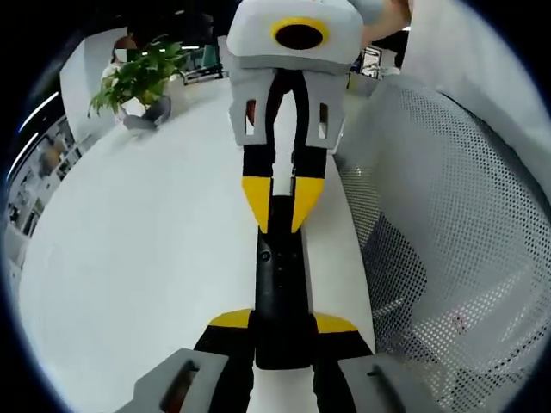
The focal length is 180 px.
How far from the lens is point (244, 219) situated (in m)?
0.180

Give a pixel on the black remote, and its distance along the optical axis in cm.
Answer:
(281,284), 13.5 cm

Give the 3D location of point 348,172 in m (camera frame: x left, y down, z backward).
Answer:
(-0.084, -0.067, -0.227)

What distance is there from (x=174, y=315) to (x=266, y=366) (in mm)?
85

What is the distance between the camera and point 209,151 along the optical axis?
268mm

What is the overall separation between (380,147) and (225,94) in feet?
2.213

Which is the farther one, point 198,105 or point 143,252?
point 198,105

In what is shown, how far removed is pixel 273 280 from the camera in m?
0.138

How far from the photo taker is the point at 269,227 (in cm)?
17.0

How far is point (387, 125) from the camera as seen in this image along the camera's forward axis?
17.1 centimetres

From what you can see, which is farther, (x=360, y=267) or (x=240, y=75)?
(x=360, y=267)

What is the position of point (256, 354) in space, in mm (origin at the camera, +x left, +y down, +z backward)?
(19, 88, -97)

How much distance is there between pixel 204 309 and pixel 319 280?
9.7 centimetres

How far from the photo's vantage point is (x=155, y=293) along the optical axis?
4.97 inches

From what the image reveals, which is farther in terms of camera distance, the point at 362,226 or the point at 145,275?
the point at 362,226

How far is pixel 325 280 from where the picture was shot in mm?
142

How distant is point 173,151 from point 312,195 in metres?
0.294

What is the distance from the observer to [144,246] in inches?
6.14
